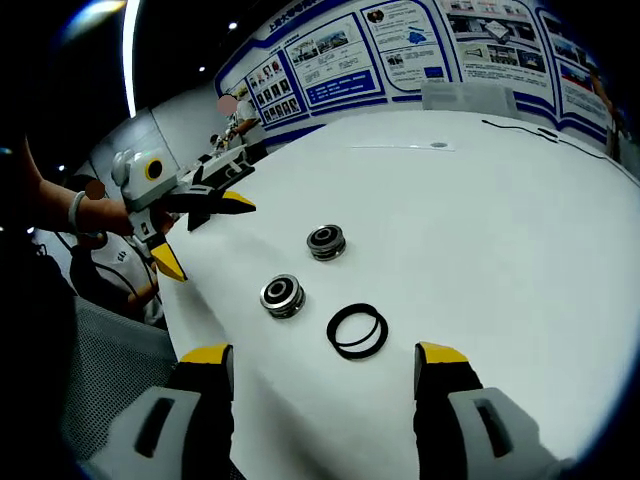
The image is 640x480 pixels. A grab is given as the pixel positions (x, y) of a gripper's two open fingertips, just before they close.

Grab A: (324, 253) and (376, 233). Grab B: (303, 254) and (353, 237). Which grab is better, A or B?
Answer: B

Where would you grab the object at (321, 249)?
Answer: [[303, 256], [353, 236]]

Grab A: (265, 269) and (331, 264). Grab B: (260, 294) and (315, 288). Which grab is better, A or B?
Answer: B

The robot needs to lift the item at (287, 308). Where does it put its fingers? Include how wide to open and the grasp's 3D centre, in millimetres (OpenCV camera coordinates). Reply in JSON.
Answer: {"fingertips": [[259, 318], [310, 279]], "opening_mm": 64, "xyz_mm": [-38, 50, 201]}

